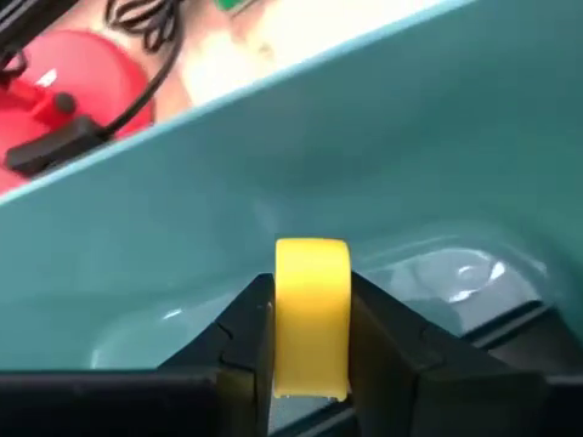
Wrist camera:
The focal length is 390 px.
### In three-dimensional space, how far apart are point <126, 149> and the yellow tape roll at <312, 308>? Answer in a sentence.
I'd say 2.4 in.

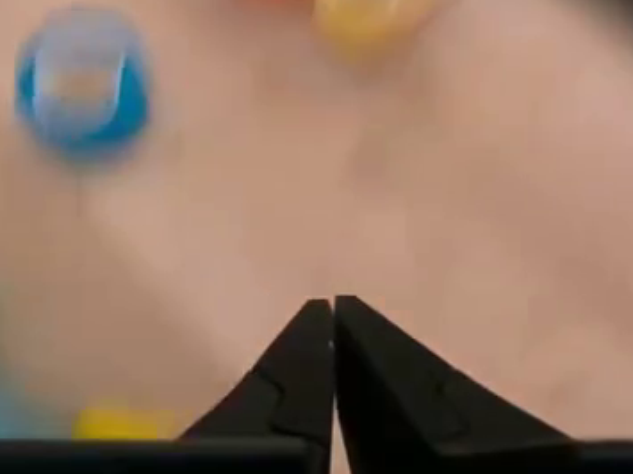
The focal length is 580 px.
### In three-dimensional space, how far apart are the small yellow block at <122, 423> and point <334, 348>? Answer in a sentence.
I'd say 6.9 in.

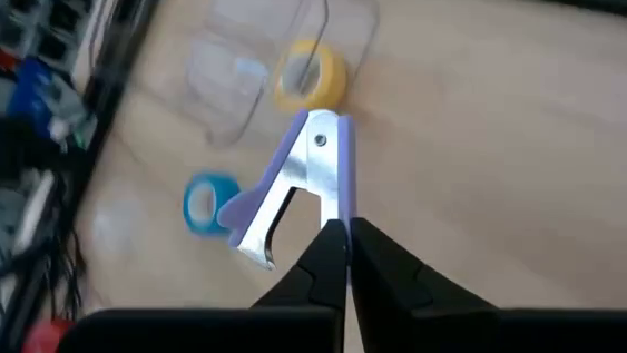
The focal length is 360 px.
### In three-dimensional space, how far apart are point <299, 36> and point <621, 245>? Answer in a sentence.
I'd say 11.5 in.

